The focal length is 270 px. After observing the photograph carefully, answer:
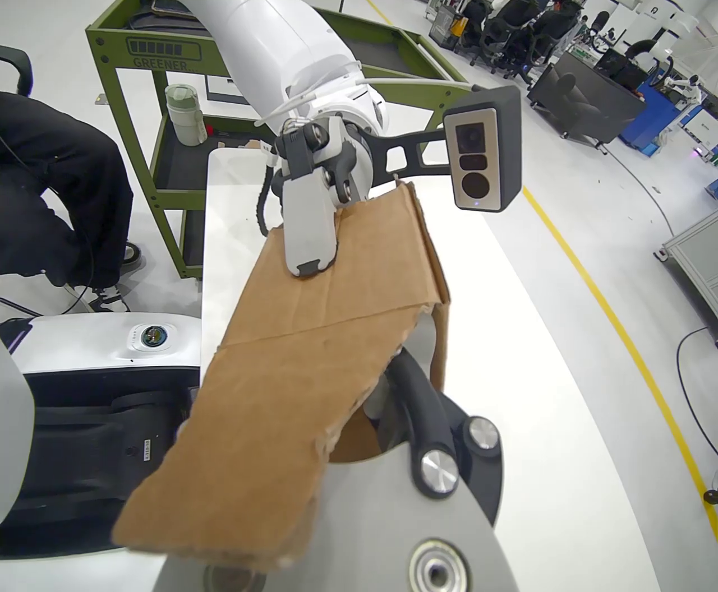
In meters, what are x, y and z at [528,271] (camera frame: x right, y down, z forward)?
(1.097, -0.104, 1.548)

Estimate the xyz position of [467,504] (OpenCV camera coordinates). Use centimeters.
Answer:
(2.6, 4.5, 5.3)

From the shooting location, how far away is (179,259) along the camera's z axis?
2.644ft

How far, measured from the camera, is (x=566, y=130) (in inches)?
119.17

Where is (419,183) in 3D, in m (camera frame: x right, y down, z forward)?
(0.178, -0.248, 0.626)

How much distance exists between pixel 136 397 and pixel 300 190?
67.9 centimetres

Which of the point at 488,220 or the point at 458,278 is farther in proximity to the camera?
the point at 488,220

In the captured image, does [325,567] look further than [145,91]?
No

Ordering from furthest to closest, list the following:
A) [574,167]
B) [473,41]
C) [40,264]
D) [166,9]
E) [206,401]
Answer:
[473,41], [574,167], [40,264], [166,9], [206,401]

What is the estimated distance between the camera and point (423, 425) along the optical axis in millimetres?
64

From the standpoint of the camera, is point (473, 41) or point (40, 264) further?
point (473, 41)

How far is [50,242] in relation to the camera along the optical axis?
0.565 meters

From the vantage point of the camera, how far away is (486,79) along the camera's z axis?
3.263m

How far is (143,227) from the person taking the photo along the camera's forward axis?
3.350ft

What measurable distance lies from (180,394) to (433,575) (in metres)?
0.703

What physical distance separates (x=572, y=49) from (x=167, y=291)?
547.6 centimetres

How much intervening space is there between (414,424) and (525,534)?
17.66 inches

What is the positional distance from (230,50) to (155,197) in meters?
0.473

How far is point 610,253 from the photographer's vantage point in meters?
1.890

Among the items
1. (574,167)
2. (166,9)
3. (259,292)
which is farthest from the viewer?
(574,167)

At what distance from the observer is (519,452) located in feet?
1.227

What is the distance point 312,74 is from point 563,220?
8.036 ft

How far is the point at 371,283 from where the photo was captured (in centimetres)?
9.2
